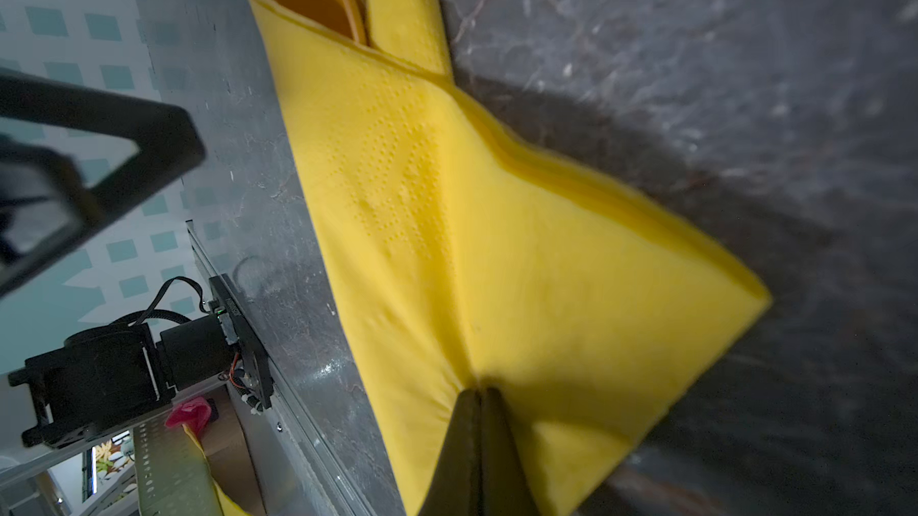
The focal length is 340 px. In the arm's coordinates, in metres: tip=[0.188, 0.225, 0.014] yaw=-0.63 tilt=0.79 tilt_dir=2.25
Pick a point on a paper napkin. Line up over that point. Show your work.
Paper napkin: at (450, 217)
Where the gripper would land: (491, 402)
Gap right in the picture ≈ -0.005 m
Gap up in the picture ≈ 0.053 m
Picture right, in the arm's axes = (cos(yaw), sin(yaw)) = (cos(-0.63), sin(-0.63)) = (0.808, -0.589)
Picture up, in the arm's axes = (-sin(yaw), cos(yaw)) = (0.589, 0.808)
Move = gap right * picture right + gap up * picture up = -0.005 * (0.808, -0.589) + 0.053 * (0.589, 0.808) = (0.027, 0.046) m
Goal = tip + move = (0.188, 0.225) + (0.027, 0.046) = (0.215, 0.271) m
Length of the move = sqrt(0.027^2 + 0.046^2) = 0.053 m
Lined up before the move (within 0.02 m)? 0.053 >= 0.02, so no
